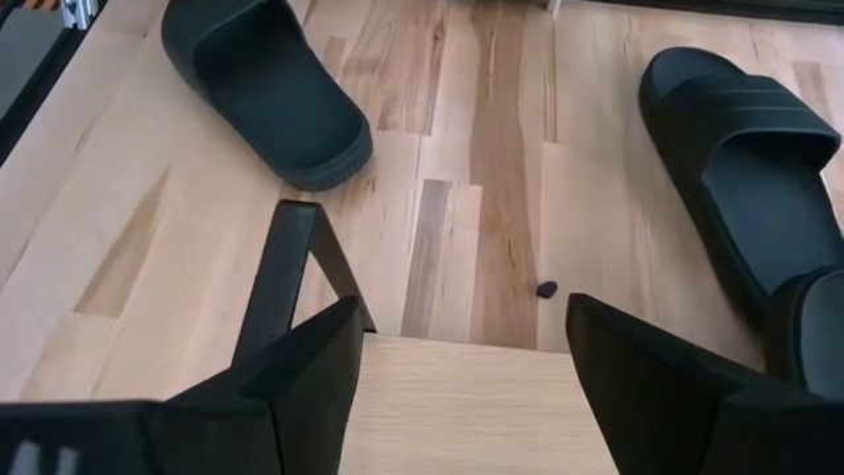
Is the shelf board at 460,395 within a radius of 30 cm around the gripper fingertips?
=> Yes
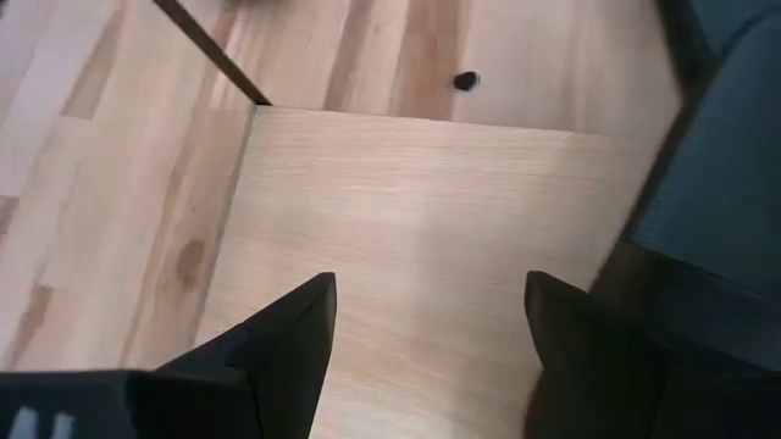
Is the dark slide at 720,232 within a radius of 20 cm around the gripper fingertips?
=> Yes
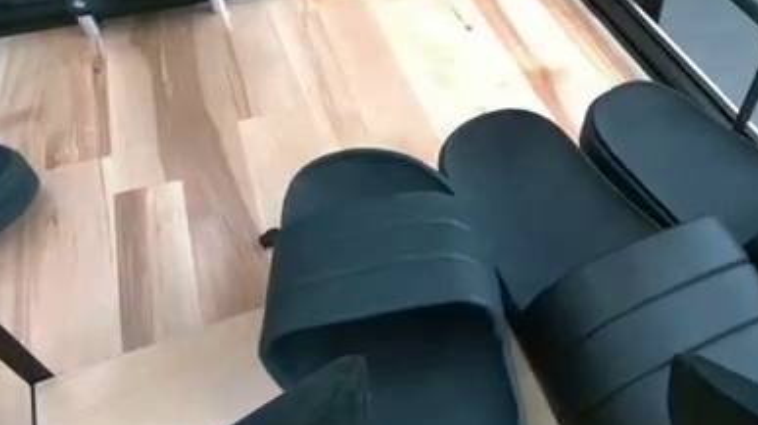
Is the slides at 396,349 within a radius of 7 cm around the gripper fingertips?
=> No
